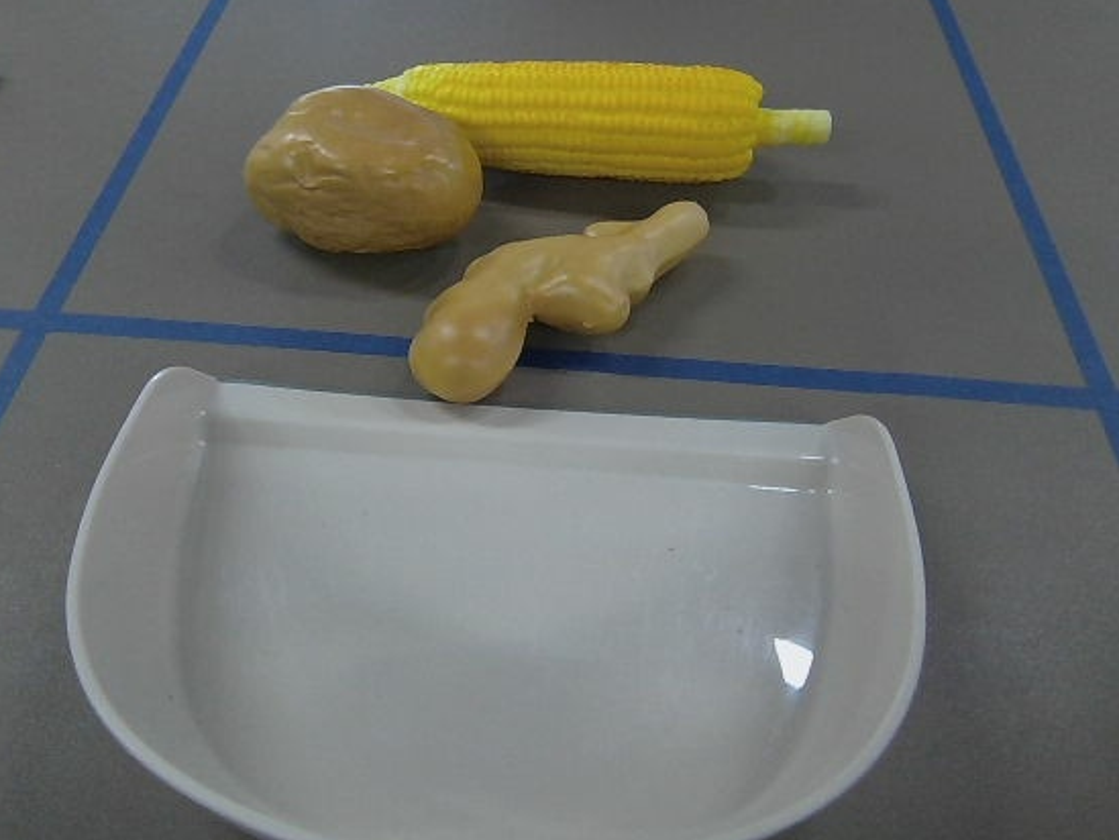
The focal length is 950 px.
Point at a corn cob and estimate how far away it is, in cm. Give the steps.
Pixel: (657, 123)
Endpoints: (599, 176), (604, 62)
Size in the image = √((604 - 599)² + (176 - 62)²) = 114 px
True size ≈ 4.6 cm
Distance from the camera = focal length · true size / size in the image = 950 · 4.6 / 114 = 38.3 cm
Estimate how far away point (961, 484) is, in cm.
31.9
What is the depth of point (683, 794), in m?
0.25
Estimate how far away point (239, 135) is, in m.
0.44
